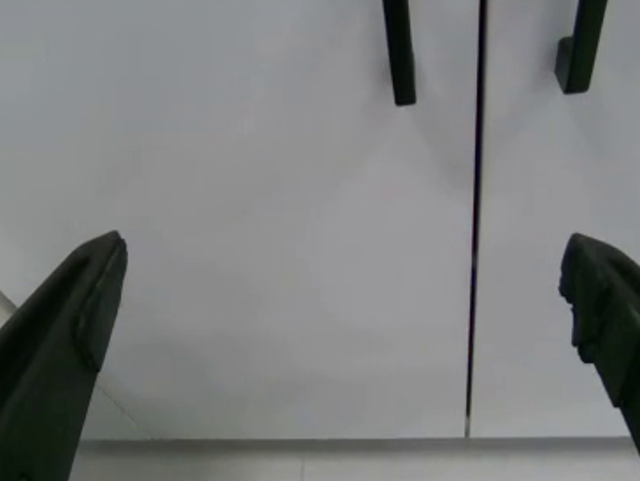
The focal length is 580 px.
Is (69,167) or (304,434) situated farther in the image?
(304,434)

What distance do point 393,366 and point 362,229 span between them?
0.188 meters

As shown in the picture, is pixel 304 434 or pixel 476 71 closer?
pixel 476 71

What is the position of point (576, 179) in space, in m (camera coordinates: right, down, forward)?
(0.156, -0.037, 0.353)

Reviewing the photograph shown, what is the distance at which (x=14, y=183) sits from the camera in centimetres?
37.3

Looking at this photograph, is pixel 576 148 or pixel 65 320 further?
pixel 576 148

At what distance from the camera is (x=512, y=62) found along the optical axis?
0.298 m

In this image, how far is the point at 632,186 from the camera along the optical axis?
1.167ft

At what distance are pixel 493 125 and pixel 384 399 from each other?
0.339 m

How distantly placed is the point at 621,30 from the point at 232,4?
18.9 cm

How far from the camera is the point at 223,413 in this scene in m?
0.612

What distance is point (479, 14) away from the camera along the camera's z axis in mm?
282

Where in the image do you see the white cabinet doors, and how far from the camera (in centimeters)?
(274, 178), 36.0 centimeters

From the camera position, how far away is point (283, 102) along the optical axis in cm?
31.8

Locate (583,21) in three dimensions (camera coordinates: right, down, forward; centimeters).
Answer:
(11.6, -9.6, 25.7)

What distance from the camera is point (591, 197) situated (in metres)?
0.363

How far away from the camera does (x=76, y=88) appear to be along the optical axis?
1.038 feet

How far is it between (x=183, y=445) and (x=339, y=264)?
1.677ft
